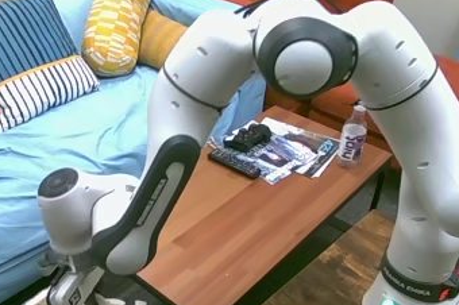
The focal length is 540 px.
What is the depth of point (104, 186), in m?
0.87
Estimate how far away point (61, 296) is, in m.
0.91
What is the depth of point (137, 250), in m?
0.81
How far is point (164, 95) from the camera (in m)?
0.77
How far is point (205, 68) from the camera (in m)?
0.73
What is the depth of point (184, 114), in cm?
75.9
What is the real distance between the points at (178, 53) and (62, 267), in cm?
42.5
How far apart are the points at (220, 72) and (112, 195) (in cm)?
27.5
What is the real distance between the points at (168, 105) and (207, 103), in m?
0.06
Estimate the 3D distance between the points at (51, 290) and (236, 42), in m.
0.51
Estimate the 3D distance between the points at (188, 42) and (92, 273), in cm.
47.7
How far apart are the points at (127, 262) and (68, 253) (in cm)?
13.8
